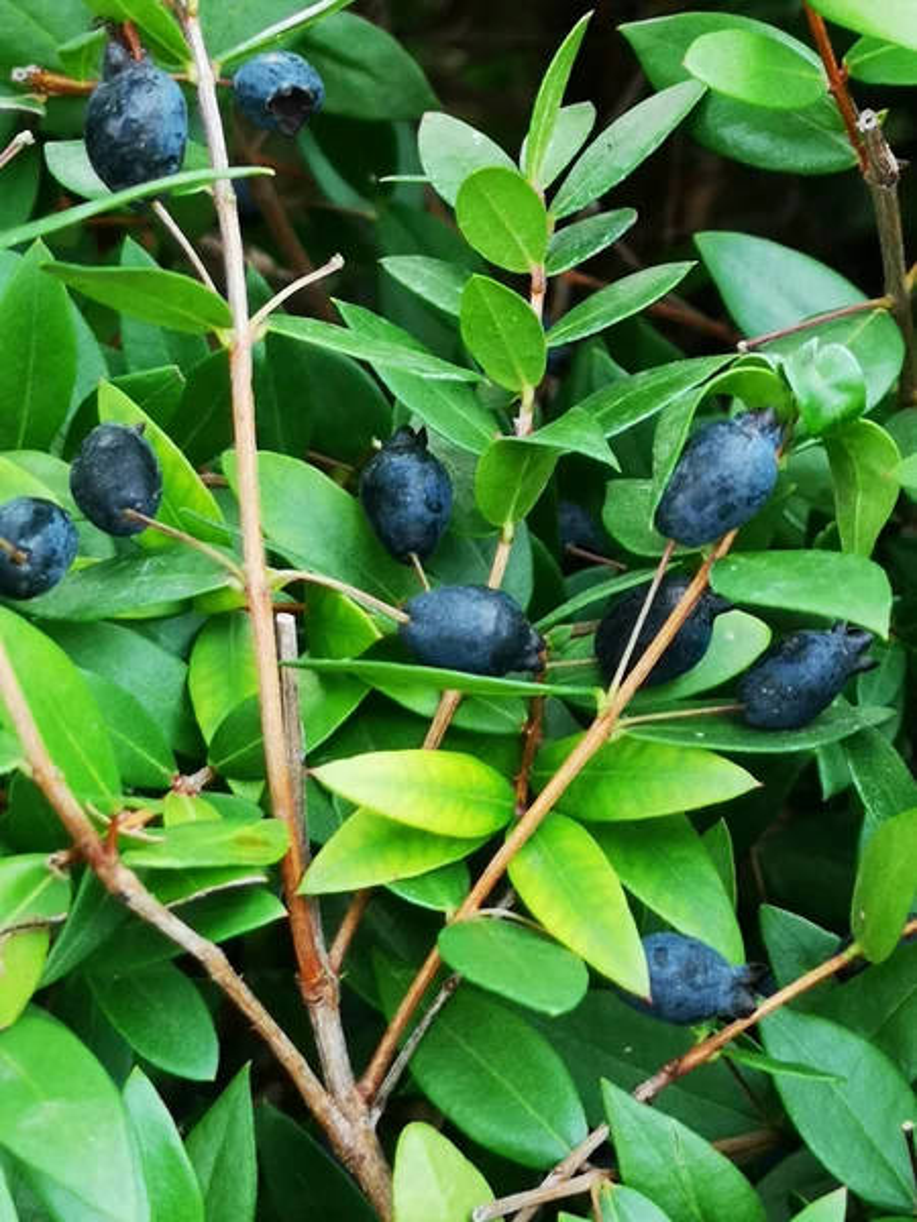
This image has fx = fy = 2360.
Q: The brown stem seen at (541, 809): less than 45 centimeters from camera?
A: yes
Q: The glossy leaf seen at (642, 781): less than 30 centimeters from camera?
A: yes
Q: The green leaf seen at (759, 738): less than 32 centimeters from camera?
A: yes
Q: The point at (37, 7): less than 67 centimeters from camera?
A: yes
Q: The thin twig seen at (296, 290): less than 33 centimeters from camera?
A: yes
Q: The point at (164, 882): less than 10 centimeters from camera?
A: no
